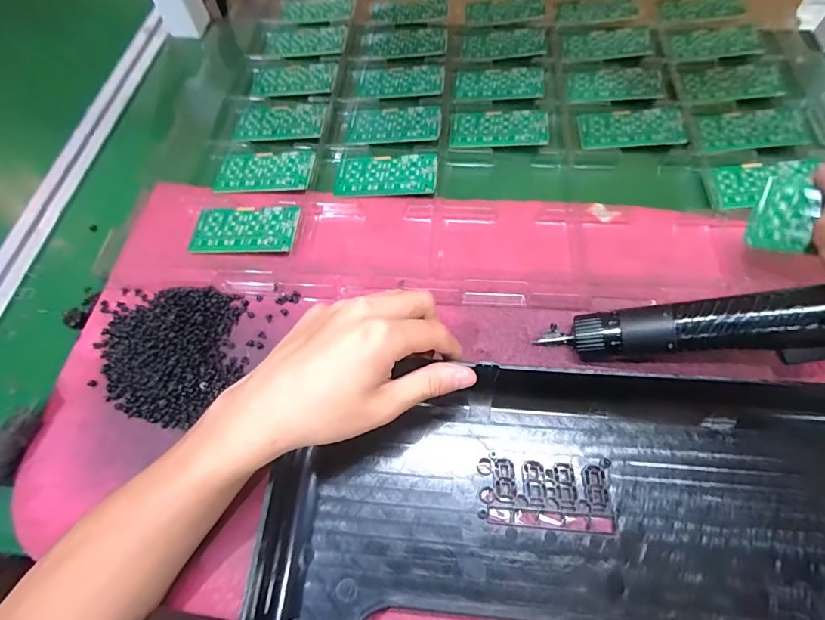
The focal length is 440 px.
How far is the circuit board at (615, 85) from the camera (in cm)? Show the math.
Opposite edges: (565, 89), (663, 83)
Actual size ≈ 10.4 cm
Size in pixels = √((663 − 565)² + (89 − 83)²) = 98 px
Distance from the camera = focal length × actual size ÷ size in pixels = 440 × 10.4 ÷ 98 = 46.7 cm
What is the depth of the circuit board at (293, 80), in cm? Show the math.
Opposite edges: (251, 82), (334, 78)
Actual size ≈ 9.3 cm
Size in pixels = √((334 − 251)² + (82 − 78)²) = 83 px
Distance from the camera = focal length × actual size ÷ size in pixels = 440 × 9.3 ÷ 83 = 49.3 cm
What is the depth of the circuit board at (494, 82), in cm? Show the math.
Opposite edges: (454, 86), (544, 82)
Actual size ≈ 9.7 cm
Size in pixels = √((544 − 454)² + (86 − 82)²) = 90 px
Distance from the camera = focal length × actual size ÷ size in pixels = 440 × 9.7 ÷ 90 = 47.4 cm
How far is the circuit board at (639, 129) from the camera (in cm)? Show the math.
Opposite edges: (578, 132), (685, 126)
Actual size ≈ 10.5 cm
Size in pixels = √((685 − 578)² + (132 − 126)²) = 107 px
Distance from the camera = focal length × actual size ÷ size in pixels = 440 × 10.5 ÷ 107 = 43.2 cm
